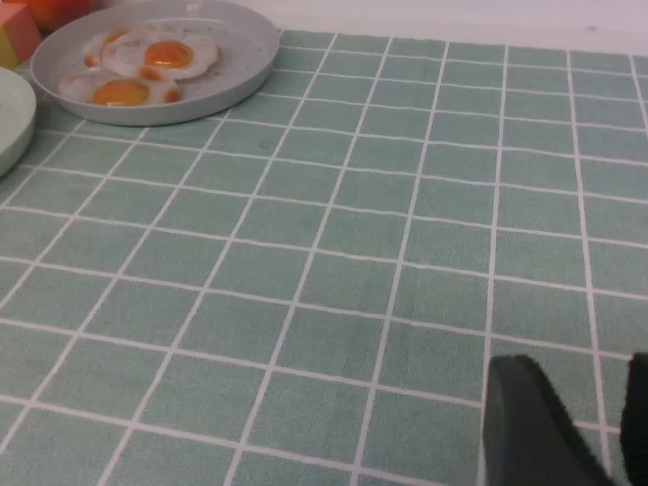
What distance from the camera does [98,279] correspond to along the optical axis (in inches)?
12.94

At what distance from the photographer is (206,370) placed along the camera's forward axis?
0.282 metres

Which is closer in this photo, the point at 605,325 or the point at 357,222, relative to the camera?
the point at 605,325

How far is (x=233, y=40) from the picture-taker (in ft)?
1.751

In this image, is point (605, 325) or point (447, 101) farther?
point (447, 101)

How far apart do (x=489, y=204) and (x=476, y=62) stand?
185 mm

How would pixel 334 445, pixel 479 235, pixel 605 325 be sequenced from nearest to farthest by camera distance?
1. pixel 334 445
2. pixel 605 325
3. pixel 479 235

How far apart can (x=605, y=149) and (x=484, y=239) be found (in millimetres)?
128

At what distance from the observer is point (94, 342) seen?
297mm

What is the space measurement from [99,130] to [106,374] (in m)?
0.218

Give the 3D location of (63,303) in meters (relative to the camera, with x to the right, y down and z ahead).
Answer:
(-0.134, 0.031, 0.317)

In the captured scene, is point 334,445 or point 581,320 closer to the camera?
point 334,445

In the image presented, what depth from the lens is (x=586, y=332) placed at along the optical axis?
29.1 cm

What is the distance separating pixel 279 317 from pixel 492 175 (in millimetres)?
172

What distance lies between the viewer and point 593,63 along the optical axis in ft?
1.614

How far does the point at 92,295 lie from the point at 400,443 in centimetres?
17.5

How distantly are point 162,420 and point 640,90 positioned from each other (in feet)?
1.349

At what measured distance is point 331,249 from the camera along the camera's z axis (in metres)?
0.340

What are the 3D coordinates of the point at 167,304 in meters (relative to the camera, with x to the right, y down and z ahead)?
(-0.080, 0.031, 0.314)

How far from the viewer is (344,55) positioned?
0.518 meters

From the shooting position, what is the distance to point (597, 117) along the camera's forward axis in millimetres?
432

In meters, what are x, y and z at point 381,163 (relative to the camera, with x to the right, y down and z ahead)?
(0.038, -0.052, 0.400)

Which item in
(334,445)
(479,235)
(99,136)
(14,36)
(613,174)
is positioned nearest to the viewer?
(334,445)
